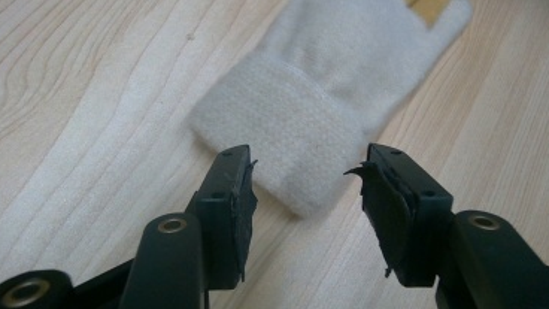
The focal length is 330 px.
Give the pixel coordinates of the glove cuff.

x=285, y=141

